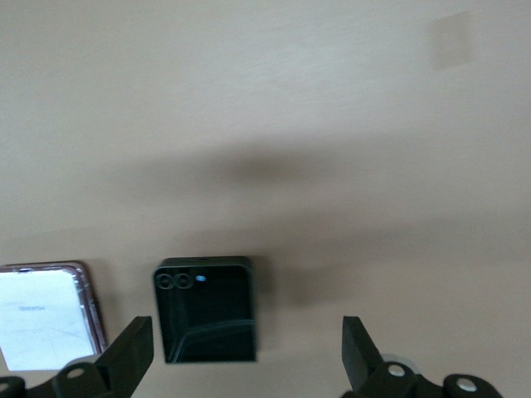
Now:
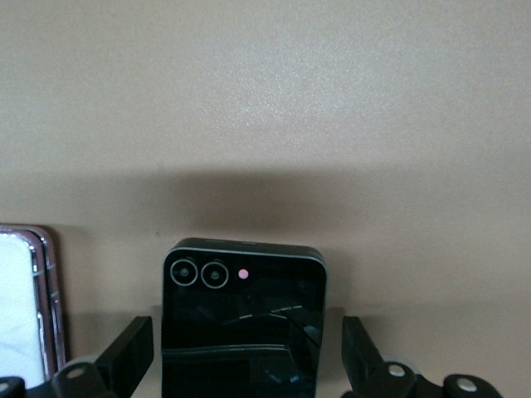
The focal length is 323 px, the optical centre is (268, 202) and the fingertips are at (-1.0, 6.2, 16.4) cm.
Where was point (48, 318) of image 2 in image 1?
[89, 316]
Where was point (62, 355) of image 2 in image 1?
[101, 336]
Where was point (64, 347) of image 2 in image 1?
[101, 332]
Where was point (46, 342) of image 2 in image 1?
[91, 330]
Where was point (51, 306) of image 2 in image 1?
[90, 308]
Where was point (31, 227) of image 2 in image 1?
[69, 263]
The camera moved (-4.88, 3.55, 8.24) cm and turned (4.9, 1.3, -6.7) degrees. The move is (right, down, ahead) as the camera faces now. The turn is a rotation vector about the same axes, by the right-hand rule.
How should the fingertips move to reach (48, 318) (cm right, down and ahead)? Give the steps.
Same point in image 1: (89, 316)
Lens distortion: small, but the parallax is too slight for a reliable depth
Depth by eye ~ 14.6 cm
Right of the camera ~ -10.1 cm
Down from the camera ~ 5.3 cm
From the fingertips = (right, down, depth) - fingertips = (-10.1, 5.3, 14.6) - (-1.0, 6.2, 16.4) = (-9.1, -0.9, -1.8) cm
Between the fingers? no
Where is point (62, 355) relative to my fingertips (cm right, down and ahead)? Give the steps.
Same point in image 1: (101, 336)
Lens distortion: small
With the camera's turn undone = (101, 336) rotated by (-4.9, -1.3, 6.7) degrees = (68, 349)
Disparity in x = 68 - 62 = 6 px, too small to triangulate
Depth by eye ~ 15.6 cm
Right of the camera ~ -10.1 cm
Down from the camera ~ 7.5 cm
From the fingertips = (right, down, depth) - fingertips = (-10.1, 7.5, 15.6) - (-1.0, 6.2, 16.4) = (-9.1, 1.3, -0.8) cm
Between the fingers? no
